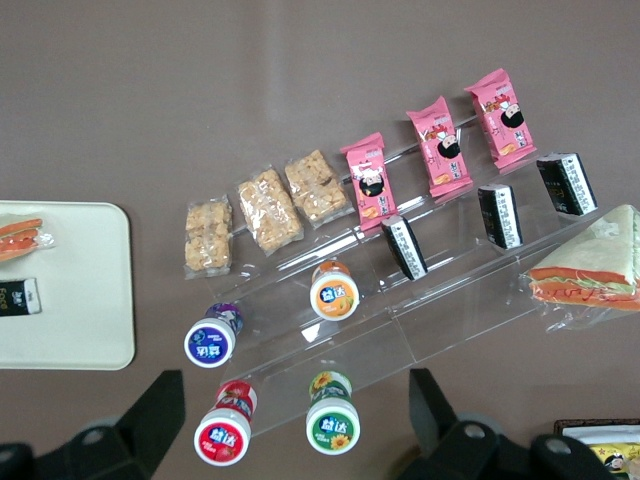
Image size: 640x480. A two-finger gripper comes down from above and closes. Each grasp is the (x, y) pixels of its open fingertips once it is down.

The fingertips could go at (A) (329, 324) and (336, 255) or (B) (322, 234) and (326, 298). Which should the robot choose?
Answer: A

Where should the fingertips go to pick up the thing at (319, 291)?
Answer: [[302, 294], [364, 285]]

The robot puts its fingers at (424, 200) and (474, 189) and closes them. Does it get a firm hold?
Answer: No

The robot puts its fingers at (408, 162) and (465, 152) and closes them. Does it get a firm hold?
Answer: Yes

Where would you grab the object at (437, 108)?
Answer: [[410, 173], [461, 139]]

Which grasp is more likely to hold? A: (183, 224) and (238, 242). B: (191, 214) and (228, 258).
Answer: A

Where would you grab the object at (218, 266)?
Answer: [[182, 237], [239, 236]]

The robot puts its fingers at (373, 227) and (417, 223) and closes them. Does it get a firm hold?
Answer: Yes

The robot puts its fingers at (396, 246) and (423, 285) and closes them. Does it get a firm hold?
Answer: No

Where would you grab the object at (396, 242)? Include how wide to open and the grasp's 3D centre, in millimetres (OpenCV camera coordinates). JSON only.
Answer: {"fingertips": [[383, 255], [420, 237]], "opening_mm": 51, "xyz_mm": [97, 7, 482]}

